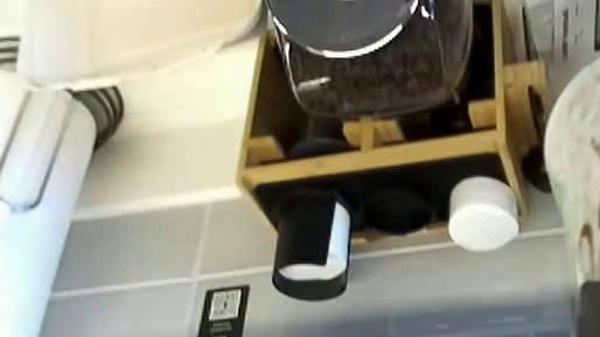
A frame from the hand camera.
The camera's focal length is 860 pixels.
Depth estimate for the point at [32, 142], please. Answer: 89.4 cm from the camera.
the point at [328, 15] or the point at [16, 174] nearer to camera Answer: The point at [328, 15].
Estimate the true distance between the point at [269, 144] and the point at [95, 169]. Answer: Looks like 31.9 cm.
Who's closer to the camera, the point at [252, 290] or the point at [527, 330]? Answer: The point at [527, 330], it seems.
Please tell me the depth of the point at [95, 169] as seen from the camera. Answer: I'd estimate 107.2 cm.
